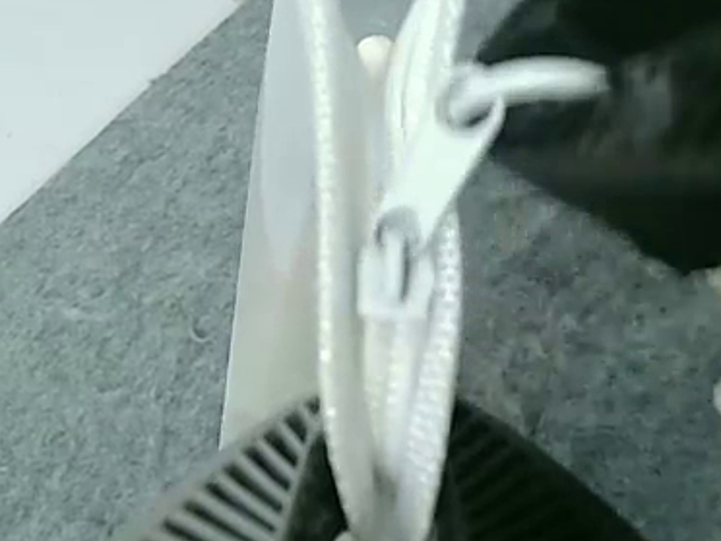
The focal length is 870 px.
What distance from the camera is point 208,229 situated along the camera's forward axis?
404mm

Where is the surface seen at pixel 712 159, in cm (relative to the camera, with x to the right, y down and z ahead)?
(3.0, -0.9, 7.2)

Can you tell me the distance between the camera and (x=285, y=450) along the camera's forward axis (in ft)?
0.364

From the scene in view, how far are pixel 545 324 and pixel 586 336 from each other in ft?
0.042

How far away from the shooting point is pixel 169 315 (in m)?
0.386

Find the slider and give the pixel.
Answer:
(431,175)

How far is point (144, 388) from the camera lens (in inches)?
14.52

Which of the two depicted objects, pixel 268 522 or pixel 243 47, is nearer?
pixel 268 522

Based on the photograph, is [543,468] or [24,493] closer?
[543,468]

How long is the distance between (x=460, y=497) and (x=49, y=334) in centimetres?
35.5

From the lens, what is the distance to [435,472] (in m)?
0.107

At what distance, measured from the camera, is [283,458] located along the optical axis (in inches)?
4.29

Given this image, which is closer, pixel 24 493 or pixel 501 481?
pixel 501 481

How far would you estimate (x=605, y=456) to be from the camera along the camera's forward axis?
22.0cm

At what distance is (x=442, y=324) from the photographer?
0.107 meters

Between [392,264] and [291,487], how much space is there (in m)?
0.029

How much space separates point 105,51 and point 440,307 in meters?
0.453

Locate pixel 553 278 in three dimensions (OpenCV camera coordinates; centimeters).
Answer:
(5.6, 0.2, 25.1)
